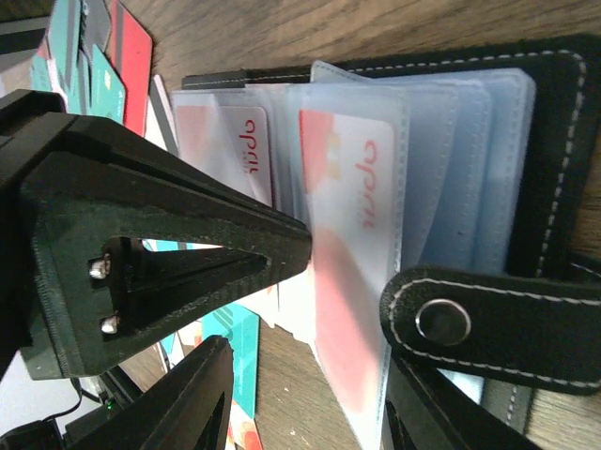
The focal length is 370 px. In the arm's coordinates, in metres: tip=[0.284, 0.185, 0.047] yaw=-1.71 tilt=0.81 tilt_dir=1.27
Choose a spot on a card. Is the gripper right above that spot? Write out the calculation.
Card: at (130, 42)
Where the gripper would land: (351, 327)
Gap right in the picture ≈ -0.173 m
Gap up in the picture ≈ 0.096 m
Picture right, in the arm's axes = (cos(yaw), sin(yaw)) = (cos(-1.71), sin(-1.71)) = (-0.139, -0.990)
Picture up, in the arm's axes = (-sin(yaw), cos(yaw)) = (0.990, -0.139)
Move = gap right × picture right + gap up × picture up = -0.173 × (-0.139, -0.990) + 0.096 × (0.990, -0.139) = (0.119, 0.158) m
New position = tip + move = (0.284, 0.185) + (0.119, 0.158) = (0.403, 0.343) m
Distance to move = √(0.119² + 0.158²) = 0.198 m
Lined up (within 0.02 m)? 0.198 ≥ 0.02, so no
